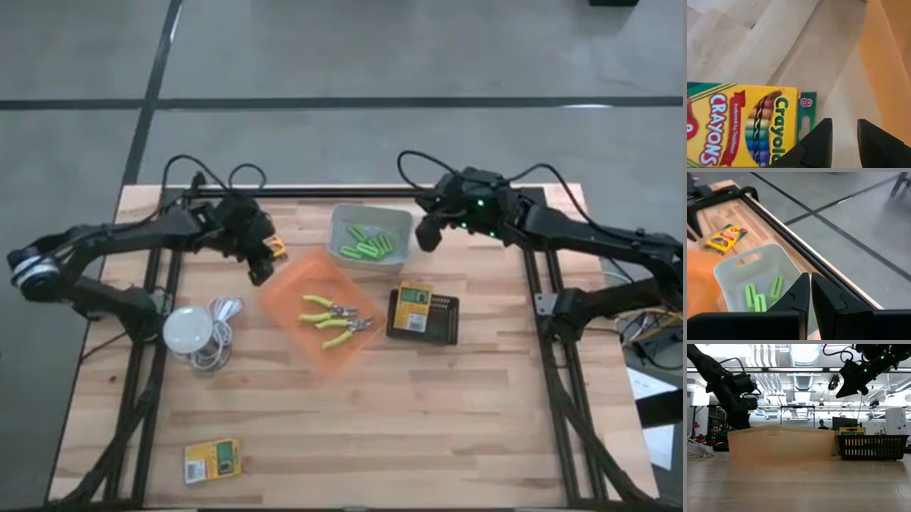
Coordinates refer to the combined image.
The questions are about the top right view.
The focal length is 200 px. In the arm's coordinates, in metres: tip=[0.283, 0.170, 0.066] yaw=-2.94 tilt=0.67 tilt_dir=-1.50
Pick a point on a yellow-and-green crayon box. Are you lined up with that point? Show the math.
Yellow-and-green crayon box: at (726, 126)
Spot straight below the gripper: (831, 136)
Error right in the image: about -0.080 m
Error up in the image: about 0.004 m
Image right, in the arm's axes = (cos(yaw), sin(yaw)) = (cos(-2.94), sin(-2.94)) = (-0.980, -0.200)
Image up, in the arm's axes = (-sin(yaw), cos(yaw)) = (0.200, -0.980)
Move = error right * image right + error up * image up = -0.080 * (-0.980, -0.200) + 0.004 * (0.200, -0.980) = (0.079, 0.012) m
Target = tip + move = (0.283, 0.170) + (0.079, 0.012) = (0.362, 0.182) m
Distance to move = sqrt(0.079^2 + 0.012^2) = 0.080 m
Lined up (within 0.02 m)? 0.080 >= 0.02, so no
